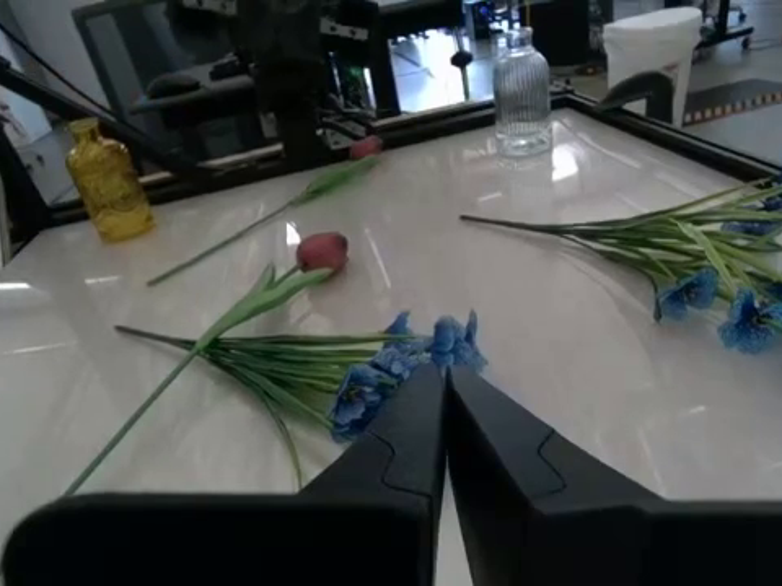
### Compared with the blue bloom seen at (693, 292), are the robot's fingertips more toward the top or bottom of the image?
Bottom

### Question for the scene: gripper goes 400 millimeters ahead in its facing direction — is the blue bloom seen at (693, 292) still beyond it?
No

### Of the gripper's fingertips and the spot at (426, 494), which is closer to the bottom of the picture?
The spot at (426, 494)

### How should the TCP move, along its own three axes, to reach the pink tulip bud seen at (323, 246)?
68 millimeters to the left; 56 millimeters down; 314 millimeters forward

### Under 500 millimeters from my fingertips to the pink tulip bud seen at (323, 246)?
Yes

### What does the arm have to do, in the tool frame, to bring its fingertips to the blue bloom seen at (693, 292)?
160 millimeters to the right; 48 millimeters down; 189 millimeters forward

